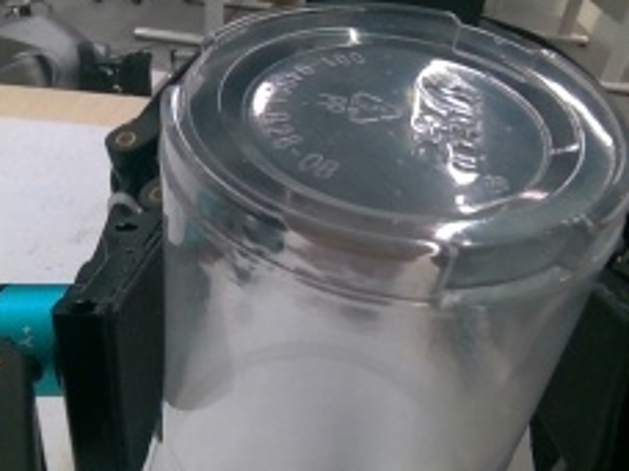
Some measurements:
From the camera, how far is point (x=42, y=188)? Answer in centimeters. about 41.8cm
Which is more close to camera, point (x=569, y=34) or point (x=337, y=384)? point (x=337, y=384)
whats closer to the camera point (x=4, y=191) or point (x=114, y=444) point (x=114, y=444)
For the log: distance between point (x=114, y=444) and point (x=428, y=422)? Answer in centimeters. about 4.3cm
